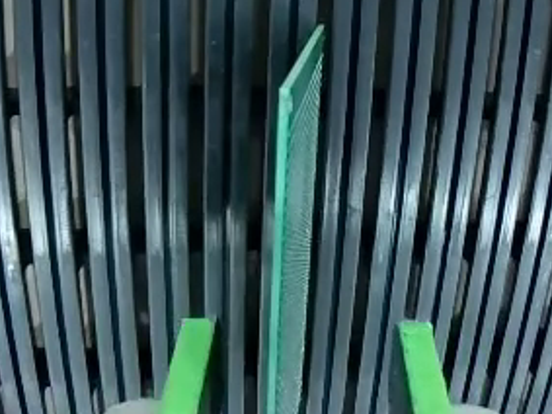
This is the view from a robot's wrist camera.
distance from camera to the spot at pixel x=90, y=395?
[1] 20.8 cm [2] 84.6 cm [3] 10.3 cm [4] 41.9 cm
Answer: 1
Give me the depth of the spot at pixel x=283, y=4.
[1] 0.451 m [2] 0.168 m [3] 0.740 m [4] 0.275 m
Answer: 2
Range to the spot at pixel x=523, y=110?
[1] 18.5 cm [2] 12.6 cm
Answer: 1
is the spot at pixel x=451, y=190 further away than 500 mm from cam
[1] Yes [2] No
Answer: 2
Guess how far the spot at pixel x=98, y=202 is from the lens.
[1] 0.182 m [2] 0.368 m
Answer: 1
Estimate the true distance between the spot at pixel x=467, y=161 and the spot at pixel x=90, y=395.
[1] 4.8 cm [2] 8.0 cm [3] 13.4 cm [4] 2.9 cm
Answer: 3
